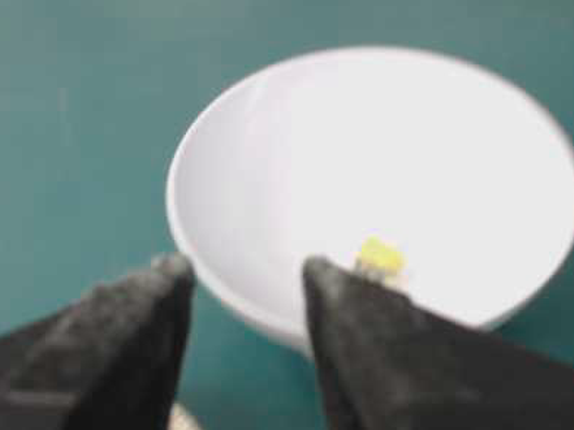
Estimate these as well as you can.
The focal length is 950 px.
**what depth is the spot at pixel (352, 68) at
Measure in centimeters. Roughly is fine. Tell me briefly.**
The camera is separated from the spot at pixel (352, 68) by 41 centimeters.

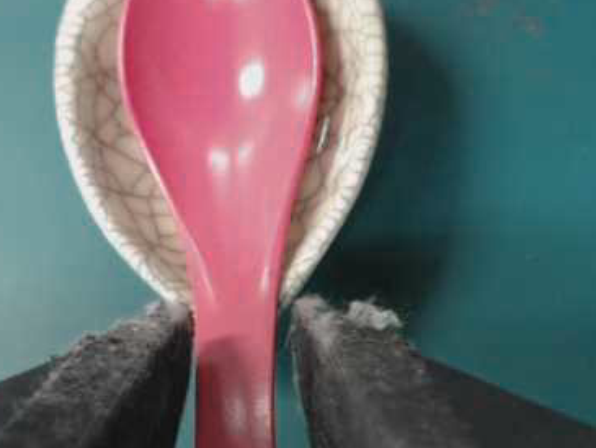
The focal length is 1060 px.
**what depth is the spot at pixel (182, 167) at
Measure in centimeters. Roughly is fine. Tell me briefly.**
The camera is separated from the spot at pixel (182, 167) by 19 centimeters.

